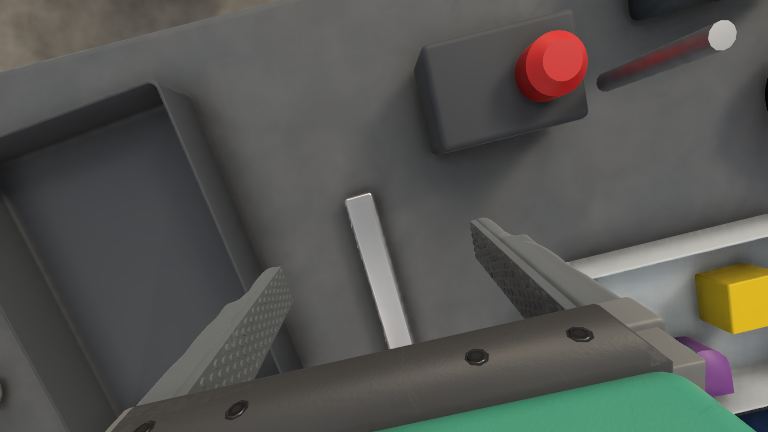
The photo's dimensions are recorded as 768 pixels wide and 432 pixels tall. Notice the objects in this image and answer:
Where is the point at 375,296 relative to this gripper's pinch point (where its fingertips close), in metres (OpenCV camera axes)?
(-0.006, 0.057, 0.145)

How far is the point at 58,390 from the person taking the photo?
0.311 metres

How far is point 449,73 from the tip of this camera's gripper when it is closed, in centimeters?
17.3

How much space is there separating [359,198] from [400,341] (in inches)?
6.23

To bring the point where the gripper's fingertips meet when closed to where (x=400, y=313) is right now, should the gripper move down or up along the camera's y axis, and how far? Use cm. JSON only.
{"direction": "down", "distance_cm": 7.6}

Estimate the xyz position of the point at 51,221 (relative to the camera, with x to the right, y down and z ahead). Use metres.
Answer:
(-0.344, 0.006, 0.327)

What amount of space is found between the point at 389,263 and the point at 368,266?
22mm

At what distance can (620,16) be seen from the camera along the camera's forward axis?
0.313 meters

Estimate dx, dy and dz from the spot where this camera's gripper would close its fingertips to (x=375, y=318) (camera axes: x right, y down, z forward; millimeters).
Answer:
(-7, 87, 167)

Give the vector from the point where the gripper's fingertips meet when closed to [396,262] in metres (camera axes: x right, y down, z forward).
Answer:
(0.016, 0.024, 0.159)

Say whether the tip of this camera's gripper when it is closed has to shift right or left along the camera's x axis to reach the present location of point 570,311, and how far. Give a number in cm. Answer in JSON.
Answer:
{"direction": "right", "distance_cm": 4.4}

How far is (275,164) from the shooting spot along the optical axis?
326mm

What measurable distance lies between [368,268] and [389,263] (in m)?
0.022

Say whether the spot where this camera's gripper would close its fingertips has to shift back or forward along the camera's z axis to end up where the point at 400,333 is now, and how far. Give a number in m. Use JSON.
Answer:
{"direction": "forward", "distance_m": 0.151}

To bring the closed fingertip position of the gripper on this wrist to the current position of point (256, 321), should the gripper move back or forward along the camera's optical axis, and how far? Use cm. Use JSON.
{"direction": "back", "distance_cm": 4.4}

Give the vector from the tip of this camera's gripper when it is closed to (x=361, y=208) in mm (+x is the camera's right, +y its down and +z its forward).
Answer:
(-20, -34, 132)

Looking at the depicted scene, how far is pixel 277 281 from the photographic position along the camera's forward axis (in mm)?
173

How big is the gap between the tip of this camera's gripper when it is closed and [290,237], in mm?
181

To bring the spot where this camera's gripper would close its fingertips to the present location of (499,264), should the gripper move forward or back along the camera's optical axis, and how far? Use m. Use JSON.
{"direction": "back", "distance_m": 0.046}

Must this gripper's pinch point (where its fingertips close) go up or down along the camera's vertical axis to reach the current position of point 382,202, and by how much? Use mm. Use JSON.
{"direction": "up", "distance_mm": 41}
